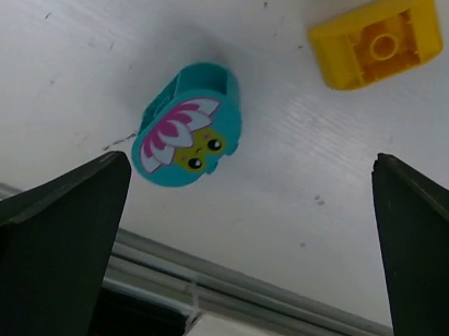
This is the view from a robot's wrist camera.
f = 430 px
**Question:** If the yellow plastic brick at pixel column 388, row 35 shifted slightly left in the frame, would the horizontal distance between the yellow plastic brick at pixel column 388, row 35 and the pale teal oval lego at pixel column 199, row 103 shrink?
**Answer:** yes

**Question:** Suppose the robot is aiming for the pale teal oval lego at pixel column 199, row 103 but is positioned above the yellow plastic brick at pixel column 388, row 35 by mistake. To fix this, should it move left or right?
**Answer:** left

